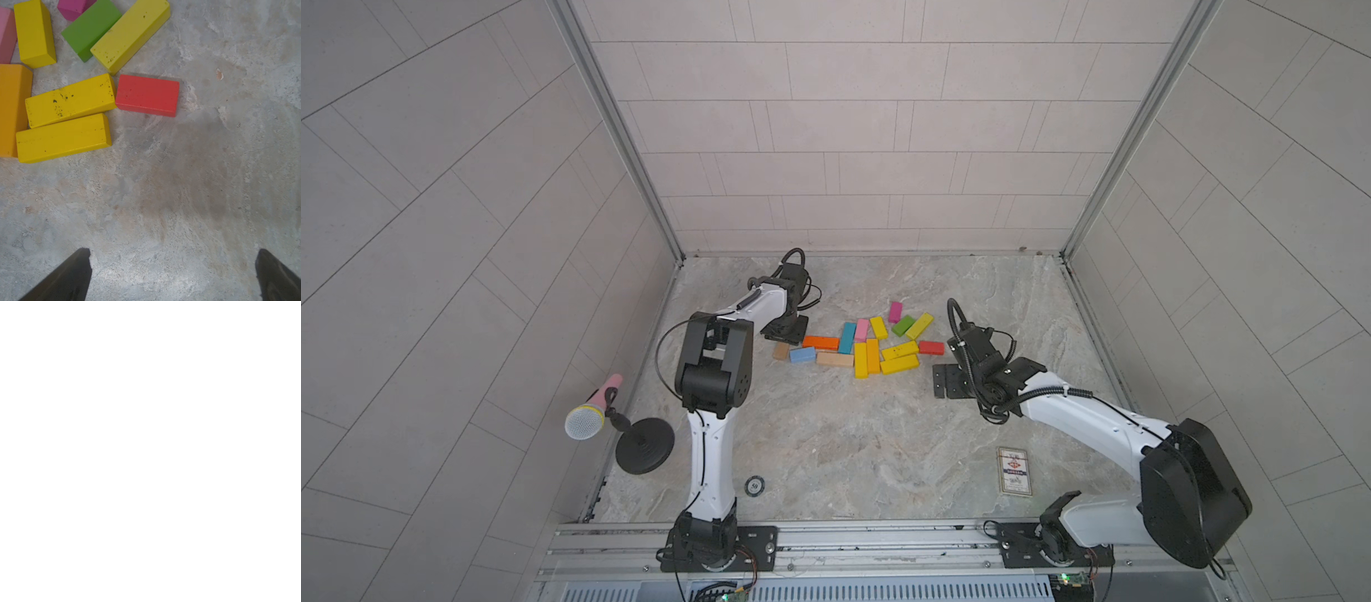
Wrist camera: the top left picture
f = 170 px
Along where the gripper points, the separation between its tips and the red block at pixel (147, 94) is 113 millimeters.
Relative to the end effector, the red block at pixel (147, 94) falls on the left.
